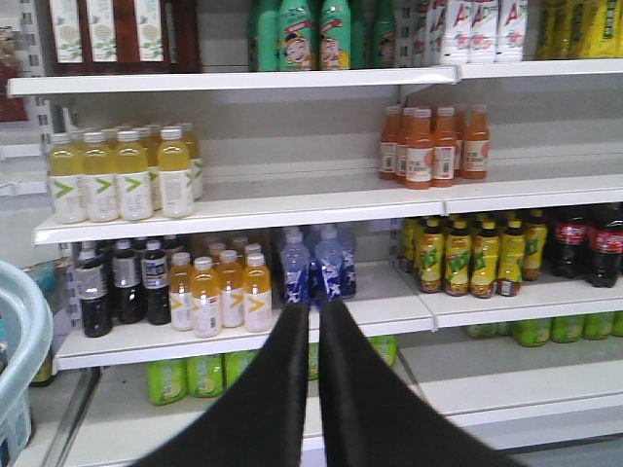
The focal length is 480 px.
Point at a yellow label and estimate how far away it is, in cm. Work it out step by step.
Location: (511, 258)
Edges: (509, 280), (514, 235)
Apparent span = √((514 - 509)² + (280 - 235)²) = 45 px
Actual span ≈ 12.0 cm
Depth = focal length · actual span / apparent span = 480 · 12.0 / 45 = 128.0 cm
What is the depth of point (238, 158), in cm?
130.4
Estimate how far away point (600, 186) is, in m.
1.209
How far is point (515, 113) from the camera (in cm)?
139.7
